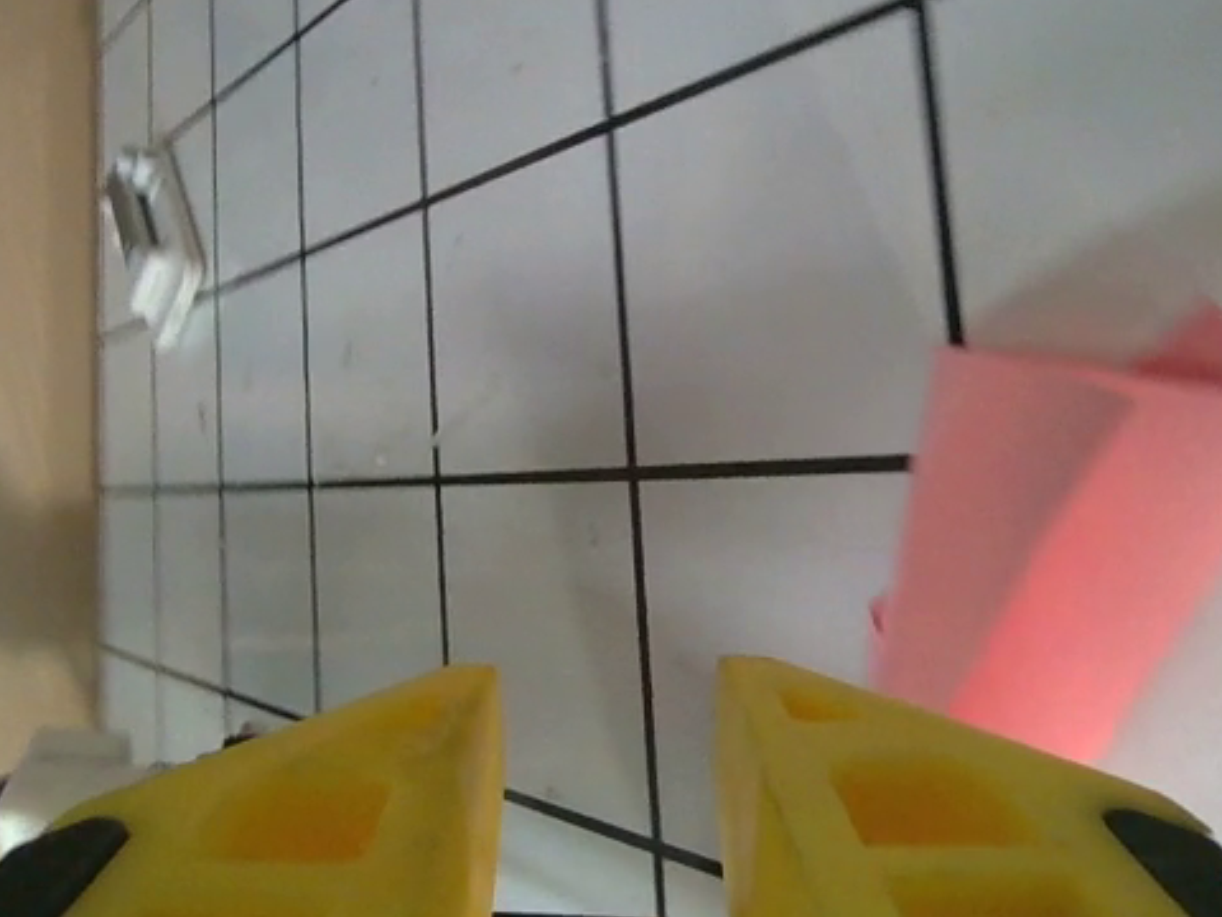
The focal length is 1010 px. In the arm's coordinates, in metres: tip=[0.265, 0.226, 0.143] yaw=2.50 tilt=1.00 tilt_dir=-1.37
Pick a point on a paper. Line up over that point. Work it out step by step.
Paper: pixel (1093, 536)
Where the gripper would land: (1162, 587)
Offset right in the picture ~ -0.011 m
Offset up in the picture ~ 0.009 m
Picture right, in the arm's axes = (cos(yaw), sin(yaw)) = (cos(2.50), sin(2.50)) = (-0.801, 0.598)
Picture up, in the arm's axes = (-sin(yaw), cos(yaw)) = (-0.598, -0.801)
Move = offset right * picture right + offset up * picture up = -0.011 * (-0.801, 0.598) + 0.009 * (-0.598, -0.801) = (0.003, -0.014) m
Target = tip + move = (0.265, 0.226) + (0.003, -0.014) = (0.268, 0.212) m
Distance to move = sqrt(0.003**2 + (-0.014)**2) = 0.014 m
Lined up to begin with (within 0.02 m)? 0.014 < 0.02, so yes
